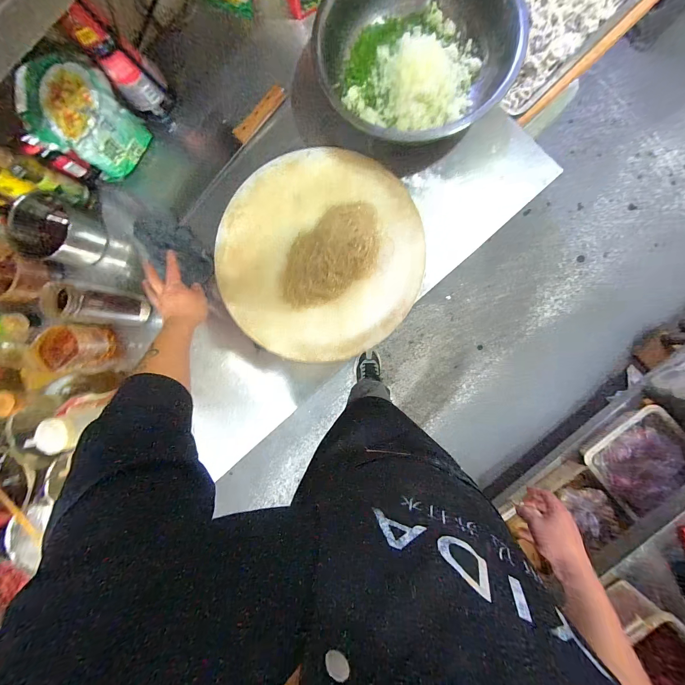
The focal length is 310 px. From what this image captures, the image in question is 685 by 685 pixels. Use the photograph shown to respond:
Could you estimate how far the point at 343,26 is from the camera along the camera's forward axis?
0.55 metres

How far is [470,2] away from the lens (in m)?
0.56

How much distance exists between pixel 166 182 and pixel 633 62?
191.9 centimetres

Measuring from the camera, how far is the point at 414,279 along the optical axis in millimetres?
584

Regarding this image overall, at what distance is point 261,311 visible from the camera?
611 mm

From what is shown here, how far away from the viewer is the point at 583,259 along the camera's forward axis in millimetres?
1358

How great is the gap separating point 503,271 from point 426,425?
77.4cm

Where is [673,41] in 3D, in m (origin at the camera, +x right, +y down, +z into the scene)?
(1.397, -1.272, 1.298)

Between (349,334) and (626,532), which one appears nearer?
(349,334)

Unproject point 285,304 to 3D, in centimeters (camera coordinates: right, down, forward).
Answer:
(-11.2, -7.5, 60.9)

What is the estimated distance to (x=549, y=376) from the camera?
51.99 inches

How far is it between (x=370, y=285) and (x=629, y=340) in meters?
1.40

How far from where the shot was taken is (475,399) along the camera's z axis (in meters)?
1.36

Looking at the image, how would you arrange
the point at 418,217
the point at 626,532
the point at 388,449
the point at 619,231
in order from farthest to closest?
the point at 619,231
the point at 626,532
the point at 418,217
the point at 388,449

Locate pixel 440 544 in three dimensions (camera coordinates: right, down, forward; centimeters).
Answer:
(8.3, 17.0, 25.9)

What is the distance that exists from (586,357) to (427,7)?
1339 millimetres

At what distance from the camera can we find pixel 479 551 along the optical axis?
10.78 inches

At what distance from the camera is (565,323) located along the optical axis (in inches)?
51.93

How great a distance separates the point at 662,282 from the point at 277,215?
1697 mm

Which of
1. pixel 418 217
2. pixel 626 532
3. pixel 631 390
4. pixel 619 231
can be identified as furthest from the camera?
pixel 619 231

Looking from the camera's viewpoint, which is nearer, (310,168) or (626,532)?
(310,168)

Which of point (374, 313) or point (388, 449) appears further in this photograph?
point (374, 313)

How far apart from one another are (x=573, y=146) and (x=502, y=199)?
3.717 feet
